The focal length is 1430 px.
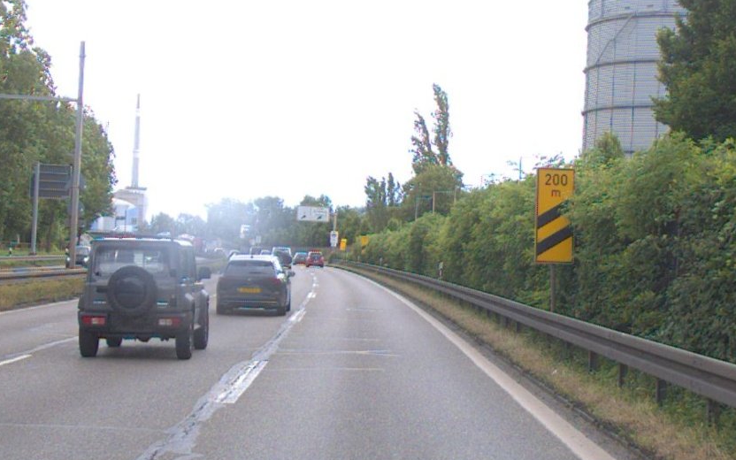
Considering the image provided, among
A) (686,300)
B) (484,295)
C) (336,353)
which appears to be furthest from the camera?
(484,295)

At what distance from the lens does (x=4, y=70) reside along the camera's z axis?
80140 millimetres

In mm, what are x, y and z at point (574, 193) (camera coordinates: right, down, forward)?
(3400, -577, 23467)

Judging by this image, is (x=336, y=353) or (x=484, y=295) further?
(x=484, y=295)

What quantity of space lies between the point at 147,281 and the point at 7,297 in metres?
16.2

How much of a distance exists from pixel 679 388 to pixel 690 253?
5.54ft

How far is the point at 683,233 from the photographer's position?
16.8 m

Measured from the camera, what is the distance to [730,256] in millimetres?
13725

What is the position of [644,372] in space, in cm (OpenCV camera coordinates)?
(287, 142, 1477)

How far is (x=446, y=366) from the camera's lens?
20.4 meters

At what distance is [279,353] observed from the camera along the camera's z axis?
22574 millimetres

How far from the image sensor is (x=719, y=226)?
1465 centimetres

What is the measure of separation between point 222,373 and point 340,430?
600 cm

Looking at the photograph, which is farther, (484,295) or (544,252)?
(484,295)

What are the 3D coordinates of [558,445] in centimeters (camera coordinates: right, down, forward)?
(162, 174, 1205)

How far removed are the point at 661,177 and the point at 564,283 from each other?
700cm

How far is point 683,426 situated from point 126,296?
32.0 feet

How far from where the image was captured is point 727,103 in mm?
29478

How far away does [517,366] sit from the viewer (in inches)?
808

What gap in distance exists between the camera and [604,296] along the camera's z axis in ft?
66.2

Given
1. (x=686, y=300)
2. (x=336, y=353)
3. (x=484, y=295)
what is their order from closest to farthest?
(x=686, y=300) → (x=336, y=353) → (x=484, y=295)

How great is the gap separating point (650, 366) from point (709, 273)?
5.71ft
